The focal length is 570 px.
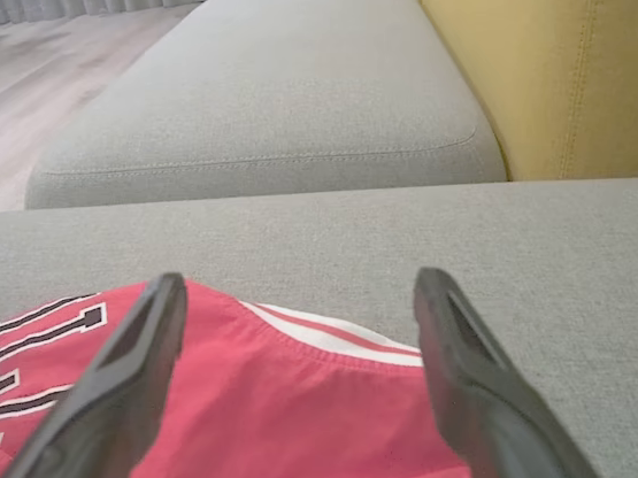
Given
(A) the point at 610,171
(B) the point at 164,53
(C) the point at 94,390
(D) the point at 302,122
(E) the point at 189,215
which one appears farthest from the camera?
(B) the point at 164,53

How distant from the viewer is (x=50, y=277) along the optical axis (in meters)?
0.361

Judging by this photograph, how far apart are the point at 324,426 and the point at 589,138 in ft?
1.451

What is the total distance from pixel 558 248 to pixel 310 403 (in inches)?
7.99

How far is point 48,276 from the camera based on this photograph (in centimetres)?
36.4

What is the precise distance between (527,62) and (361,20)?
1.682ft

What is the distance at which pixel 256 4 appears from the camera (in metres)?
1.219

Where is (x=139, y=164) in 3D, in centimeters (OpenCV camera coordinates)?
(-20.2, -8.3, 63.0)

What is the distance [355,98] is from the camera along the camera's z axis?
678 mm

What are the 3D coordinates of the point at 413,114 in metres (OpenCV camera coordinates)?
(0.107, -0.142, 0.651)

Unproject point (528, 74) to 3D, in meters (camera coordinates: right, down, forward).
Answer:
(0.213, -0.168, 0.587)

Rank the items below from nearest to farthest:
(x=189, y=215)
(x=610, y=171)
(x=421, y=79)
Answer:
(x=189, y=215)
(x=610, y=171)
(x=421, y=79)

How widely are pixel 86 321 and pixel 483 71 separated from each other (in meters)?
0.643

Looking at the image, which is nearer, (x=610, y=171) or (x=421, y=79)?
(x=610, y=171)

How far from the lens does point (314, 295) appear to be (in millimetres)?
315

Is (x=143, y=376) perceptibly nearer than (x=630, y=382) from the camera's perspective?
Yes

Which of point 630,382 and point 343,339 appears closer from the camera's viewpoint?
point 343,339

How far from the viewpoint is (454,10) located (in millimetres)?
929

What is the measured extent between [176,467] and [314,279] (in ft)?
0.486

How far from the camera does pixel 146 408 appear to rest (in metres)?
0.086

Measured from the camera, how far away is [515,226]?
1.212 feet

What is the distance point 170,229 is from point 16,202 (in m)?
1.135

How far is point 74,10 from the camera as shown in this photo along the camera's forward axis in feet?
12.171
